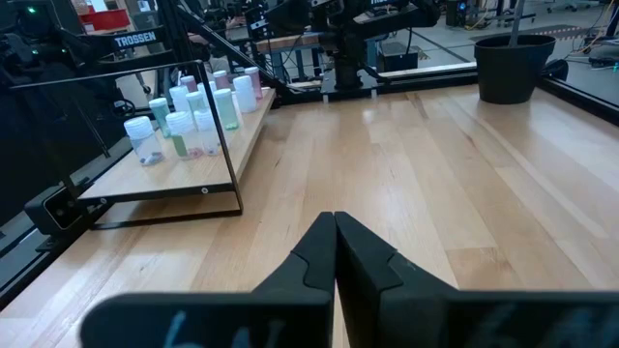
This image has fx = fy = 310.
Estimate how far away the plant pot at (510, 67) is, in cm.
55.2
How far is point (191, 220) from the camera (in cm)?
37.7
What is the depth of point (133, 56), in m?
0.867
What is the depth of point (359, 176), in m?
0.411
